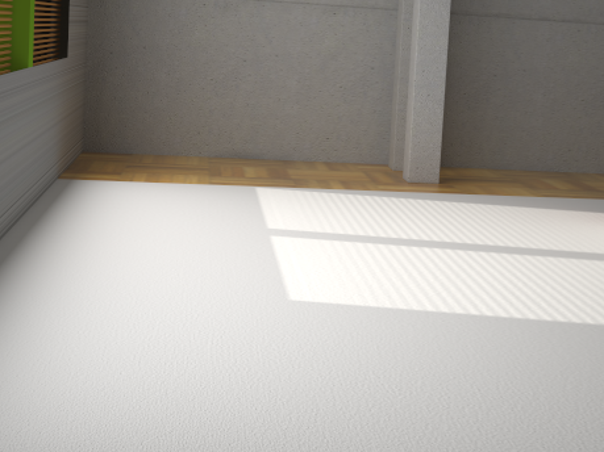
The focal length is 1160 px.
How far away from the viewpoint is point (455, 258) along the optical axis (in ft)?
16.0

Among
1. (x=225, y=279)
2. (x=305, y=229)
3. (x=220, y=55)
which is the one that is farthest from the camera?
(x=220, y=55)

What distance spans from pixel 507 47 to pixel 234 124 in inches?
78.4

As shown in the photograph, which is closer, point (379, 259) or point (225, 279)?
point (225, 279)

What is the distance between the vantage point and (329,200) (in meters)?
6.34

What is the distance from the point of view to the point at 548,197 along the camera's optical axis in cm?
688

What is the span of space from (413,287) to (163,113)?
4.08 metres

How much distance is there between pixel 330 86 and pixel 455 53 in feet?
3.00

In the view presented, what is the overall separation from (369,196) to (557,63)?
7.78 ft

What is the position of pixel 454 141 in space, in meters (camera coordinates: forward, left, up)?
(8.20, -1.08, 0.60)

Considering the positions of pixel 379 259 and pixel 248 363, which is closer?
pixel 248 363

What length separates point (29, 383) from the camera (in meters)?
3.03

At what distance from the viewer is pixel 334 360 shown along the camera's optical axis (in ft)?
10.9

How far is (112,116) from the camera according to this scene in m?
7.98

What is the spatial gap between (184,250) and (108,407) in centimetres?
197

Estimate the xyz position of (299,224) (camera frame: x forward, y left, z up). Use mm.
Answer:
(5543, 9, 11)

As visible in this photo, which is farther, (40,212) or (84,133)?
(84,133)

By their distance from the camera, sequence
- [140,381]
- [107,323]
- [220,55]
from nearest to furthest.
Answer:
[140,381] → [107,323] → [220,55]

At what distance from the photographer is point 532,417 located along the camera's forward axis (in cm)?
287

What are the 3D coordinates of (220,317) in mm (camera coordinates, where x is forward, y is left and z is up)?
(3745, 252, -285)

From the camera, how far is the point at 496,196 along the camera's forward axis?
6831 mm

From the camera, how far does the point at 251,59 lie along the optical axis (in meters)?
7.99

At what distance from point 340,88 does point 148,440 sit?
5.64m
